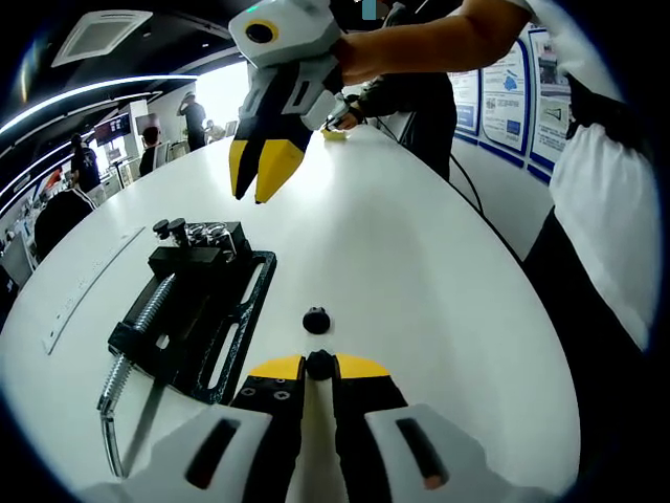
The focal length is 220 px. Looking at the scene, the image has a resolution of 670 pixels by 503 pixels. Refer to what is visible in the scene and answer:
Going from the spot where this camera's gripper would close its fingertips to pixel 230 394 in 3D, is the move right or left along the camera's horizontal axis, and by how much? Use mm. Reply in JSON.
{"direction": "left", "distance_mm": 63}

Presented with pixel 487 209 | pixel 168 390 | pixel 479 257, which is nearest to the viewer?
pixel 168 390

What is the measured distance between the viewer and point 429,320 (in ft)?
0.488

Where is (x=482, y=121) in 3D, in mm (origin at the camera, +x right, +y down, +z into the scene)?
(1470, -1256, 1398)

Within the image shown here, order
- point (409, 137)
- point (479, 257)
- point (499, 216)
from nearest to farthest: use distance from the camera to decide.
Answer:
point (479, 257) → point (409, 137) → point (499, 216)

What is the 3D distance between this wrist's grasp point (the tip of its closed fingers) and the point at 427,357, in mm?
66

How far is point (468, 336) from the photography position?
0.433 ft

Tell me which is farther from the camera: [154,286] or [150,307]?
[154,286]

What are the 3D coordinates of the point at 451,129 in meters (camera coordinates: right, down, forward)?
(0.589, -0.585, 0.789)

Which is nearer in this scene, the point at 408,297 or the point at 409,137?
the point at 408,297

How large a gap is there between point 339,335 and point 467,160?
247.3 cm

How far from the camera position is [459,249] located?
8.54 inches

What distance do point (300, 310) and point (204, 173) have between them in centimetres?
57.9

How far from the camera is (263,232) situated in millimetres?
258

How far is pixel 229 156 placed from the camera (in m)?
0.158

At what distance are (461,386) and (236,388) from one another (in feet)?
0.474

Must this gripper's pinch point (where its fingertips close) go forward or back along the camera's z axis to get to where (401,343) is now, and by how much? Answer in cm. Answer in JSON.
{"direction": "forward", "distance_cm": 2.1}

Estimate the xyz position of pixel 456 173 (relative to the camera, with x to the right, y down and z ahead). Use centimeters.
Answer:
(149.0, -92.1, 207.2)

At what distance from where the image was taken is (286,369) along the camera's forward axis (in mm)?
92

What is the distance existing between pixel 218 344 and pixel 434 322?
16.1 centimetres

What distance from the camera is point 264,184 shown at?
0.483ft

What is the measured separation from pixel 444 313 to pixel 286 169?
163mm

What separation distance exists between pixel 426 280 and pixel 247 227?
0.217 meters

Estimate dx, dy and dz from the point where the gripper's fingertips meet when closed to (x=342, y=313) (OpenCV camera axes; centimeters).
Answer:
(0.9, -1.4, 4.5)

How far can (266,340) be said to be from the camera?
143 mm

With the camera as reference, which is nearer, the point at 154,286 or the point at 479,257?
the point at 154,286

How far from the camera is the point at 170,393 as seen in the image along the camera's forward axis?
100mm
